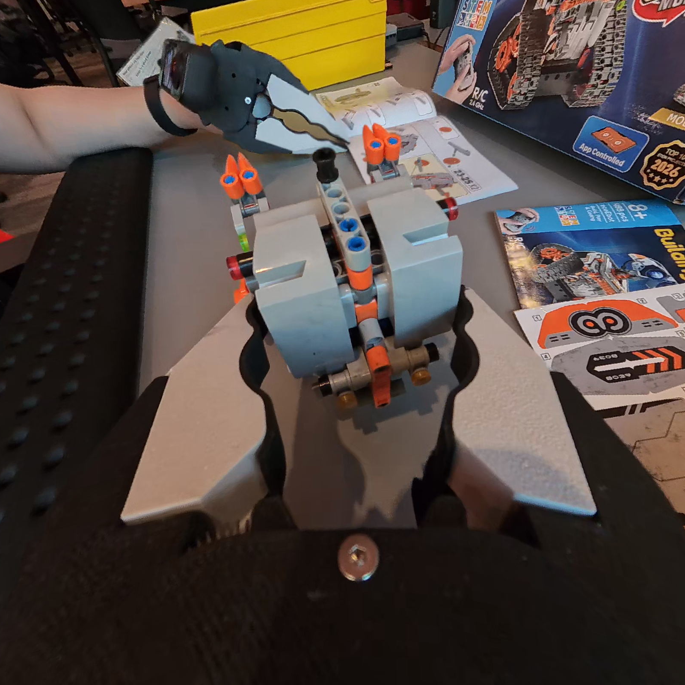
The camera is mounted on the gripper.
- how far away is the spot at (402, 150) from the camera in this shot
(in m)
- 0.357 meters.
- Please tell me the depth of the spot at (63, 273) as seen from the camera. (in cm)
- 29.5 centimeters.
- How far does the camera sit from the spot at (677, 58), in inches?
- 7.8 inches.
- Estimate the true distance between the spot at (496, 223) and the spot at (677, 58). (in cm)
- 14.6 centimeters.
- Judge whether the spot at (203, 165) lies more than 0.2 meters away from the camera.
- Yep.
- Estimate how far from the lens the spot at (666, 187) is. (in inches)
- 8.6 inches.
